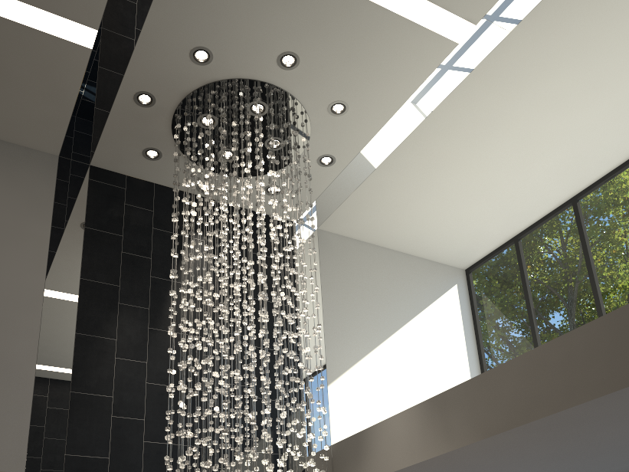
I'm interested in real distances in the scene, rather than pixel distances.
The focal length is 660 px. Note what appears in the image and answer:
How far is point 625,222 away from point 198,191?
14.6 ft

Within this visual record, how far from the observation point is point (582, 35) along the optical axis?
5891mm

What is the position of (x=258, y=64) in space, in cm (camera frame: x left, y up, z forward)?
(47, 139, 591)

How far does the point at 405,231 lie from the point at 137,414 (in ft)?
13.1

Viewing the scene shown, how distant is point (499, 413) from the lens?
472 cm

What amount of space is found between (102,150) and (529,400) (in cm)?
458

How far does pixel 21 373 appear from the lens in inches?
212

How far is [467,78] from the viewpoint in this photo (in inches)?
244

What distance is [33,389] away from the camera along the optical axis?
5.36m

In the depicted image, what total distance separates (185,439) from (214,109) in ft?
9.85

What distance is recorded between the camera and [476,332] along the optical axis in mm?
8479

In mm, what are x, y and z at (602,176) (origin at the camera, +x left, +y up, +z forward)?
(-3097, 604, 7479)

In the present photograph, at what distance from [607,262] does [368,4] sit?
146 inches

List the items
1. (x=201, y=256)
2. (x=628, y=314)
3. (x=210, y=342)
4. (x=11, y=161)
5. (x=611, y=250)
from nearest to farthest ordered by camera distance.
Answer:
(x=628, y=314), (x=210, y=342), (x=201, y=256), (x=11, y=161), (x=611, y=250)

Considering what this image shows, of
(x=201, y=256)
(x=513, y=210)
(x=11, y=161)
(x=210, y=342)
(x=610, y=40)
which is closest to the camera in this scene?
(x=210, y=342)

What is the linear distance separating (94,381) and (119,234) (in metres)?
1.57

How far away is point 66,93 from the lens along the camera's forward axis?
19.8 feet

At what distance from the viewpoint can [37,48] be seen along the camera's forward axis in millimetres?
5636

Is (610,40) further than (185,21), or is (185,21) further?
(610,40)

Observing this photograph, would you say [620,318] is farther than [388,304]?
No

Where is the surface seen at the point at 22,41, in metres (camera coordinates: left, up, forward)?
(2.30, 1.49, 5.57)

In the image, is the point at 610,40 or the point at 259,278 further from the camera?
the point at 610,40

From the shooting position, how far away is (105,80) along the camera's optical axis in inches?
234
